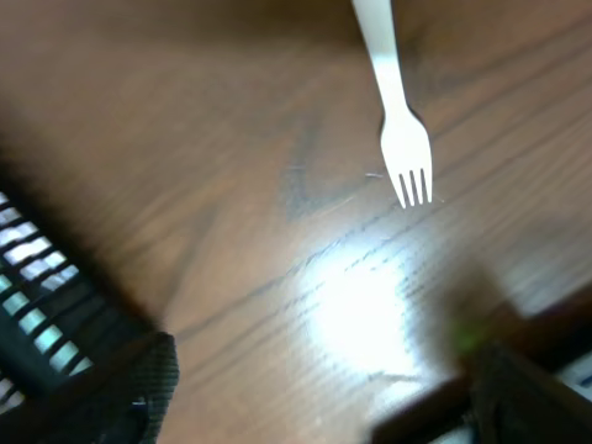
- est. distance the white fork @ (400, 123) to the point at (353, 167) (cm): 4
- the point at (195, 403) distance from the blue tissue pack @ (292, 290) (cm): No blue tissue pack in this image
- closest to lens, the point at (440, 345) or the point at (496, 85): point at (496, 85)
